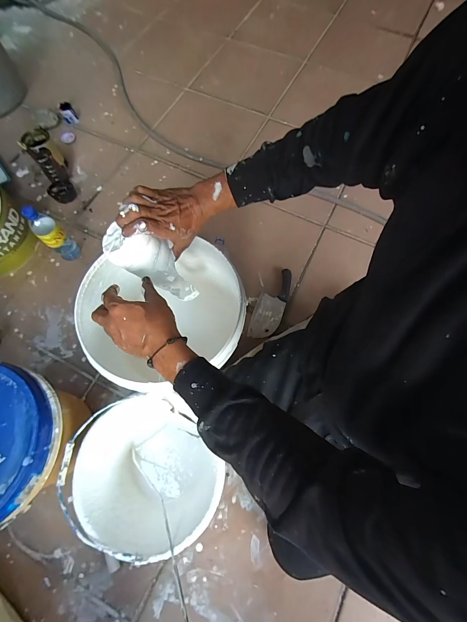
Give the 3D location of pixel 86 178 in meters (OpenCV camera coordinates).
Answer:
(-0.539, -0.488, 1.034)

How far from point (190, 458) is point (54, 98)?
1511mm

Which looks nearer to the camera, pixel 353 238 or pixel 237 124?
pixel 353 238

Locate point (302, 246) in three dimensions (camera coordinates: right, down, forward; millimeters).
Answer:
(234, -220, 954)

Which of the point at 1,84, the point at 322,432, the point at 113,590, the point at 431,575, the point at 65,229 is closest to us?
the point at 431,575

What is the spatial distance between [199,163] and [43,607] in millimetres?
1324

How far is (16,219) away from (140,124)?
0.610m

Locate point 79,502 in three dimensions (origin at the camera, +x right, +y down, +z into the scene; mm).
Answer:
(-295, 366, 538)

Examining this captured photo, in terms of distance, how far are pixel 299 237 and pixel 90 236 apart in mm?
714

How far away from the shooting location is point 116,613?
2.066 feet

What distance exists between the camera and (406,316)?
249 millimetres

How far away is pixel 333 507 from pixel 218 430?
0.130 metres

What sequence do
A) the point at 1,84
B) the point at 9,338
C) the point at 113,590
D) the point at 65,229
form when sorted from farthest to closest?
1. the point at 1,84
2. the point at 65,229
3. the point at 9,338
4. the point at 113,590

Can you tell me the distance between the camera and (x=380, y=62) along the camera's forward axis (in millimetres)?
1183

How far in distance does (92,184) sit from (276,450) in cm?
110.3

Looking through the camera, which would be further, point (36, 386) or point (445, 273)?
point (36, 386)

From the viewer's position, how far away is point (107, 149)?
3.592 ft

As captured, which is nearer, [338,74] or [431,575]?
[431,575]

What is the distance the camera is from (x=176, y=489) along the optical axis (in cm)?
66.3

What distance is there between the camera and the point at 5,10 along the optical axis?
135.0 centimetres

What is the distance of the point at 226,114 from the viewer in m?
1.174

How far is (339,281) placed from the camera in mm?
903

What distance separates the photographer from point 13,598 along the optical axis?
0.636 metres
